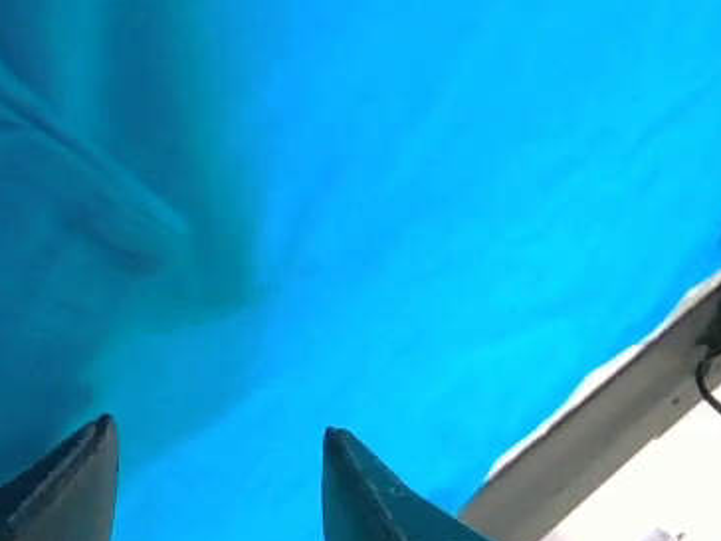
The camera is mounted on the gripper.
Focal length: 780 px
Give me the depth of the spot at [191, 375].
(a) 27.7 cm (b) 16.8 cm
b
How far is it from the spot at [159, 468] over to the spot at [430, 423]?
(a) 22.4 cm (b) 11.2 cm
b
I need to know: is the spot at [252, 379] over 40 cm from the camera?
(a) No (b) Yes
a
What distance is the spot at [496, 24] from the camera at?
(a) 17.6 cm (b) 10.5 cm
a
How far does the spot at [159, 468] lie from the point of view of this shot?
(a) 27.8 cm (b) 67.9 cm (c) 17.8 cm (d) 43.4 cm
c
